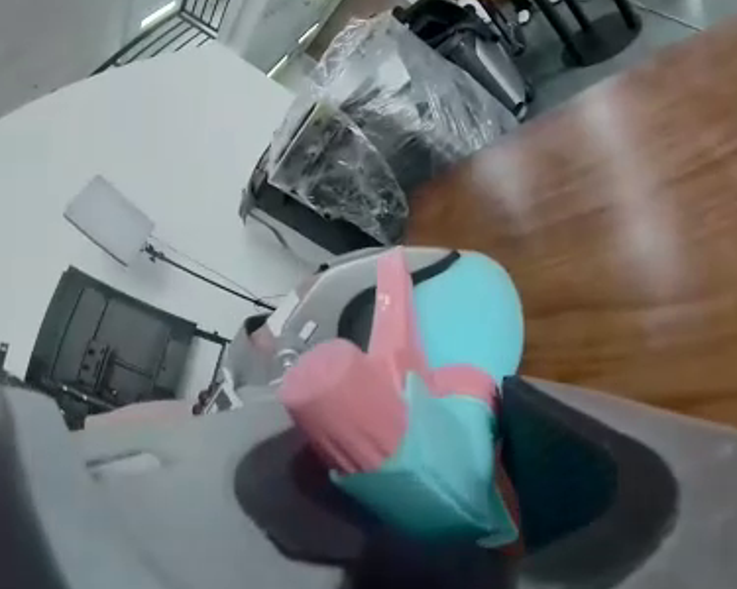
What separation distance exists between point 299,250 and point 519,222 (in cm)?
150.2

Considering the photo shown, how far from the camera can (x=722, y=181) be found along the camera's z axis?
0.132 m

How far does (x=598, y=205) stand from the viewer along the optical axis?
25.1 centimetres

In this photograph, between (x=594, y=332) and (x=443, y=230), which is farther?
(x=443, y=230)

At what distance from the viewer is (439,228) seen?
499 millimetres

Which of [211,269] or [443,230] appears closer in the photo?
[443,230]

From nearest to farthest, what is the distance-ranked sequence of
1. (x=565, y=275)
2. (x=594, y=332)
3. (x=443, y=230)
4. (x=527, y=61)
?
(x=594, y=332) < (x=565, y=275) < (x=443, y=230) < (x=527, y=61)

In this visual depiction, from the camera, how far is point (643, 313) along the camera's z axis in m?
0.194

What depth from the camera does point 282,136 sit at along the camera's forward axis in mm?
850

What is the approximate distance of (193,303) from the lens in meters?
1.515

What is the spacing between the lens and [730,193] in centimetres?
12.6

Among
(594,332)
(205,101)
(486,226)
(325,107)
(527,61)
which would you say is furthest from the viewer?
(205,101)

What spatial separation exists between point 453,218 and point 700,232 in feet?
1.194

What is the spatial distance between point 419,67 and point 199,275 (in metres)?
1.448

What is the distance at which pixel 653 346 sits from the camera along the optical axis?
18.3cm

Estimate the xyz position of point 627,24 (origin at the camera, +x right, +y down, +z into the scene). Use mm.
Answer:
(1318, -1437, 758)

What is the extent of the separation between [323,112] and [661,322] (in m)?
0.727

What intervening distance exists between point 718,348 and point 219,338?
1725 millimetres

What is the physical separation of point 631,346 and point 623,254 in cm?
9.3

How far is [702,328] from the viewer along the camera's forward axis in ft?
0.481

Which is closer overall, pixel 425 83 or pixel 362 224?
pixel 425 83

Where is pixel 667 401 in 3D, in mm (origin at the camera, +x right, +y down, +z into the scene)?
(228, 105, 164)

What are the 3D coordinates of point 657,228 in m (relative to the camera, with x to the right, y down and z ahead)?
(0.269, -0.050, 0.190)
